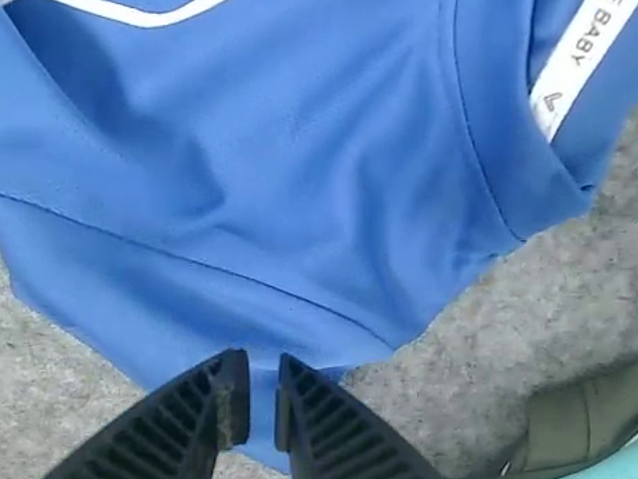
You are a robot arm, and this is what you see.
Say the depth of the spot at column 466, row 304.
about 20.7 centimeters

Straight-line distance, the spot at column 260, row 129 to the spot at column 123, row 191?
about 4.3 centimeters

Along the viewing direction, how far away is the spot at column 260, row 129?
about 18.2 centimeters

